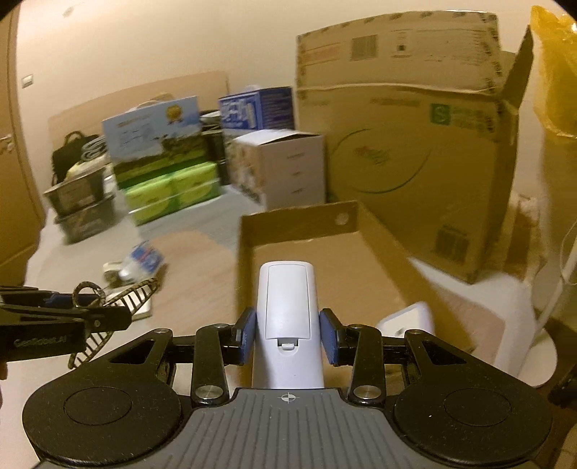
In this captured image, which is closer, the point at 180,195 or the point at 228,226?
the point at 228,226

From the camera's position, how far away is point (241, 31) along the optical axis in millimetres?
1357

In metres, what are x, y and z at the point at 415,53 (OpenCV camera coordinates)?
(0.174, -0.267, 0.265)

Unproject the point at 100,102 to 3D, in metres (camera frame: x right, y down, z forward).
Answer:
(-1.178, -0.925, 1.197)

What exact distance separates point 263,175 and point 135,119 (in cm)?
42.6

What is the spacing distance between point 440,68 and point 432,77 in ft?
0.06

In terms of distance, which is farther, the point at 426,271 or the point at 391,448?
the point at 426,271

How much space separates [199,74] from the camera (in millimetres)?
1553

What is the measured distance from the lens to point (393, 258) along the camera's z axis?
0.36 meters

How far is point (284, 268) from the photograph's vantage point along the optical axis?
155 millimetres

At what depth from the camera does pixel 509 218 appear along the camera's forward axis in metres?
0.50

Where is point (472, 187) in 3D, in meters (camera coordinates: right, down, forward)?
(0.243, -0.082, 0.287)

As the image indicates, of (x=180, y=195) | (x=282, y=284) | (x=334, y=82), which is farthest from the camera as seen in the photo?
(x=180, y=195)

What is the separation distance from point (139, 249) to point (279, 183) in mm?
267

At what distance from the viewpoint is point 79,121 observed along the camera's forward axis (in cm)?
115.2

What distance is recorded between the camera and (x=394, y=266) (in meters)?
0.36

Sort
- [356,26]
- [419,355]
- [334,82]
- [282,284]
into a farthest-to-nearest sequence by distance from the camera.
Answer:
[334,82], [356,26], [282,284], [419,355]

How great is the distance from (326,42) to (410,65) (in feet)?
0.59

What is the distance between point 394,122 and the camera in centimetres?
34.2

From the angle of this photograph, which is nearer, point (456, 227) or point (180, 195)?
point (456, 227)

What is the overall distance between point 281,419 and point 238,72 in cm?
203.7

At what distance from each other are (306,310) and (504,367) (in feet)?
0.98

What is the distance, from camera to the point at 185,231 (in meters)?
0.57
